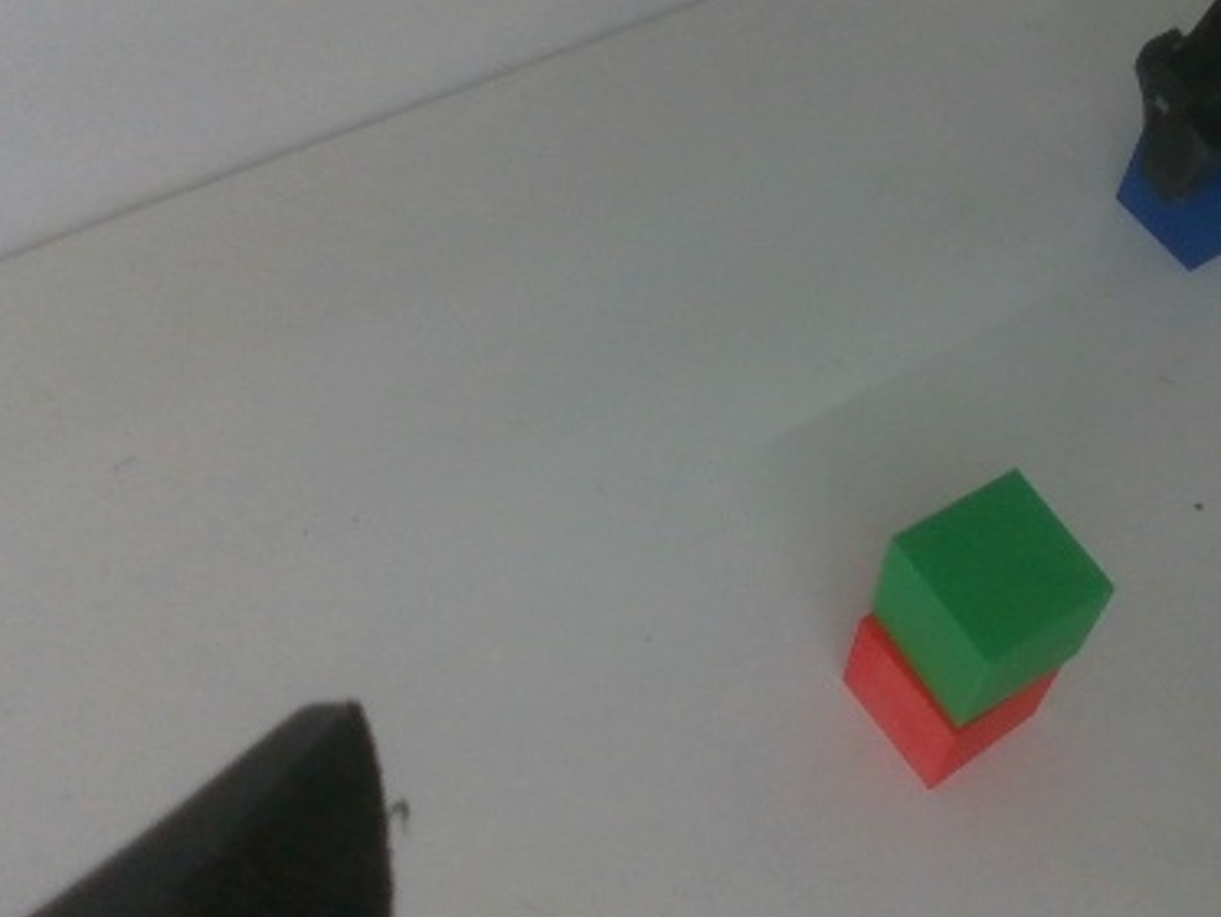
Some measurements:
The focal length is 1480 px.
How wide should I open the fingers to get around the green cube at pixel (996, 587) in m?
=> 0.064 m
